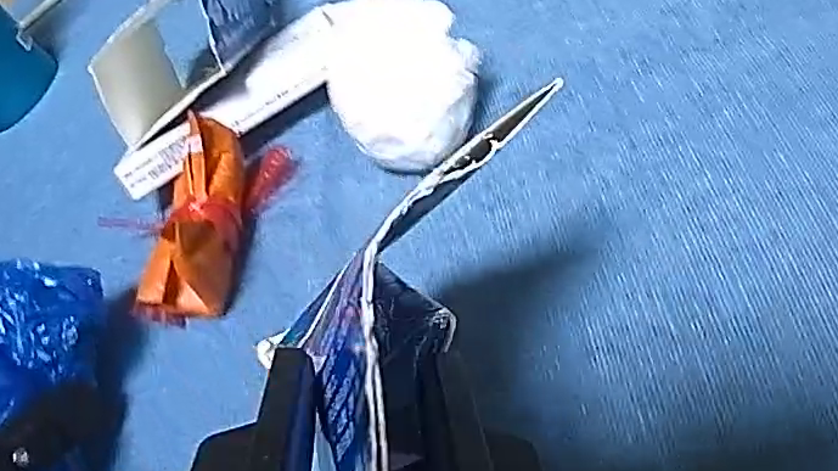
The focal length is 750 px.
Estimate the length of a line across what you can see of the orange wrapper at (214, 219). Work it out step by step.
Actual size ≈ 6.5 cm
Edge pixels: (185, 319), (238, 141)
Apparent size = √((238 - 185)² + (319 - 141)²) = 186 px
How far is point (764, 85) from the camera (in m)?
0.196
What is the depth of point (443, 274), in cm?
21.3
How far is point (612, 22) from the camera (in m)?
0.243
